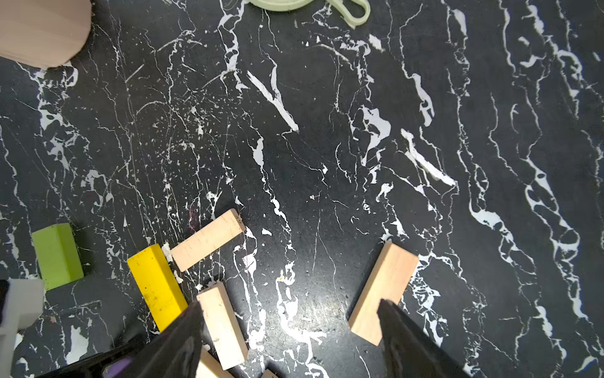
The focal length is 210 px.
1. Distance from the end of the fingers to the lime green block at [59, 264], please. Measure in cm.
27.8 cm
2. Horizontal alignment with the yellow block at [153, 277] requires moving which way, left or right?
Left
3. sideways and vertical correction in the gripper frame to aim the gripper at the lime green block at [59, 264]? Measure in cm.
24.7 cm to the left / 7.5 cm down
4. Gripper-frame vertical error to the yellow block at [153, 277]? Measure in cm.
8.4 cm down
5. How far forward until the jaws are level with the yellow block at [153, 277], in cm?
9.4 cm
